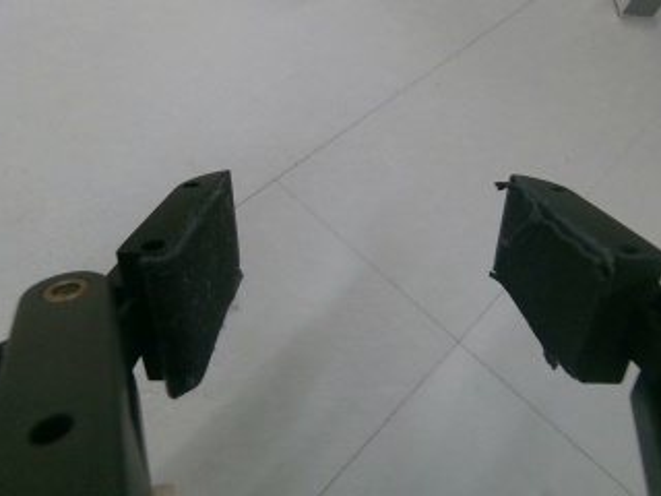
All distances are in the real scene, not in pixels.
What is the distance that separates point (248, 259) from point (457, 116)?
114mm

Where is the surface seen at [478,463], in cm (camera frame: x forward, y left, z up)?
(13.1, -4.4, -6.4)

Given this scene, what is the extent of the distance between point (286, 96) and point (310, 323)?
0.110m

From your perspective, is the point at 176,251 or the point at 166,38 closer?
the point at 176,251

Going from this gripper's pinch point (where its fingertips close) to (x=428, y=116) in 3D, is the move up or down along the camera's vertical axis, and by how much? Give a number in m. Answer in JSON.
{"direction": "up", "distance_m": 0.054}

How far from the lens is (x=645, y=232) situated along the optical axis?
0.569 feet

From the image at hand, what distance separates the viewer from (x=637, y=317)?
3.00 inches

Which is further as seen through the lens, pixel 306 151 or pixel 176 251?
pixel 306 151

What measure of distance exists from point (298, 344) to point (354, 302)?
0.078ft

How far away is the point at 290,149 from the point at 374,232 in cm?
5.3

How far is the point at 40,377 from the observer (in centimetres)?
5.9

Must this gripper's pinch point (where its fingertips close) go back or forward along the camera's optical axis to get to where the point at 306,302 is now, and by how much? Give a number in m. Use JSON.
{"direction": "forward", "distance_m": 0.047}

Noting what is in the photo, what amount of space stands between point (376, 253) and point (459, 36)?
13.8 centimetres

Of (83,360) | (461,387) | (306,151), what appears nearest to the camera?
(83,360)

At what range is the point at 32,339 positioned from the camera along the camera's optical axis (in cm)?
6.6

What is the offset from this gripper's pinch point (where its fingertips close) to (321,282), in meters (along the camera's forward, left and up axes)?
(0.051, 0.010, -0.017)

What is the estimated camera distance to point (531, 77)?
21.6cm

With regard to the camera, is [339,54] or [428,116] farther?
[339,54]

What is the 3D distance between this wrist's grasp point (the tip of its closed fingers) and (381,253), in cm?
5.9

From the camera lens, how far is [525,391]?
142 mm

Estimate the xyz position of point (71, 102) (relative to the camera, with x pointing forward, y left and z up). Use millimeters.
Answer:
(199, 115, 65)

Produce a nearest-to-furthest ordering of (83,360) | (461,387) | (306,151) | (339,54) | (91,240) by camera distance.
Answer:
(83,360) < (461,387) < (91,240) < (306,151) < (339,54)

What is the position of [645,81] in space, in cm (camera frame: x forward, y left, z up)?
(21.8, -15.6, 8.3)

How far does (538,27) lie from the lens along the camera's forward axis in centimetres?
23.7

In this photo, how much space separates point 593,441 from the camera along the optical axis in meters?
0.135

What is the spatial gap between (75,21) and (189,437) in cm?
21.5

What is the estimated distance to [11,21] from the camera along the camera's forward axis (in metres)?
0.226
